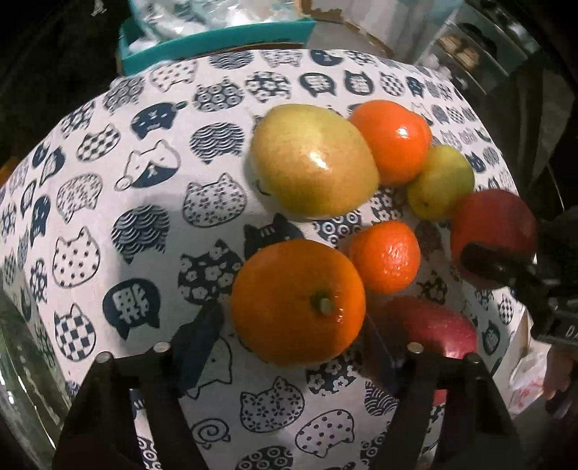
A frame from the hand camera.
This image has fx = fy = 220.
Question: At what distance from the camera does point [389, 259] appear?
Answer: about 113 millimetres

Question: Could you estimate how much farther point [369, 94] is from the camera than point [250, 396]?
Answer: about 82 millimetres

Question: Camera distance of point [310, 220]?
Answer: about 151 millimetres

Question: Compared with point [125, 282], is point [274, 342] farther from the camera?
Answer: no

Question: I want to know how far point [258, 153] is from the camera.
Answer: about 102 millimetres

Question: Could you tell me how far apart point [125, 282] and point [369, 94] really are?
Answer: about 277 millimetres

